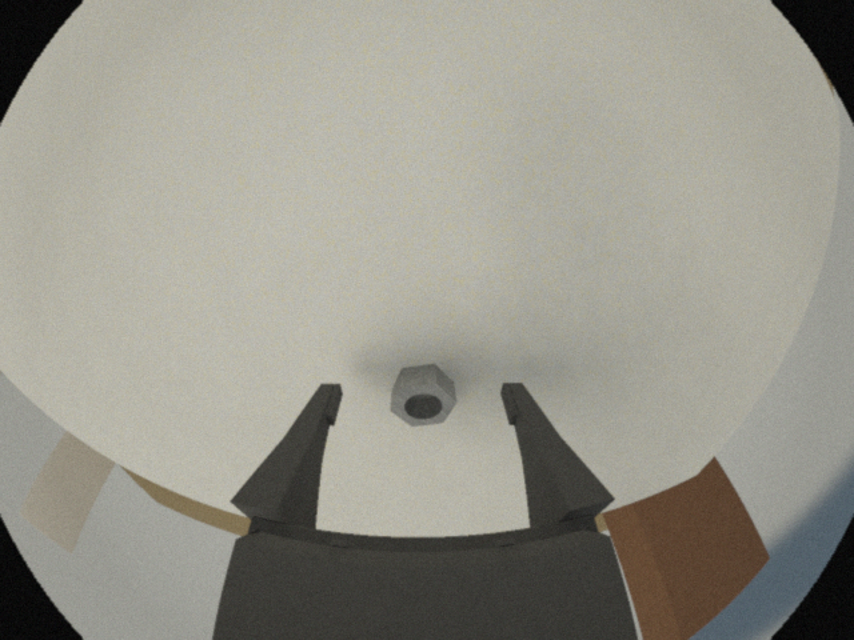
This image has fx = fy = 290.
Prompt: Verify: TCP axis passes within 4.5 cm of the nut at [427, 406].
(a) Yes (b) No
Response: a

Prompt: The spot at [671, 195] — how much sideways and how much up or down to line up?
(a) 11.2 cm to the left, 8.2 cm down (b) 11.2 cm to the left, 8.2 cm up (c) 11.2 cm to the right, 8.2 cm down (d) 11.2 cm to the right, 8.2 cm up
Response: d

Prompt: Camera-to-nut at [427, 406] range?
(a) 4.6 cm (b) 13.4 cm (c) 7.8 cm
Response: b

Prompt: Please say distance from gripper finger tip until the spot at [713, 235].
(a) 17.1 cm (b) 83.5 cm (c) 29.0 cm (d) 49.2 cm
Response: a

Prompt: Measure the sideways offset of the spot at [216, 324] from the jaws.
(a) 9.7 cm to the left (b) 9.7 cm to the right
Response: a

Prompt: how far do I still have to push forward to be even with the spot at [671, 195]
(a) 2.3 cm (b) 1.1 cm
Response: a

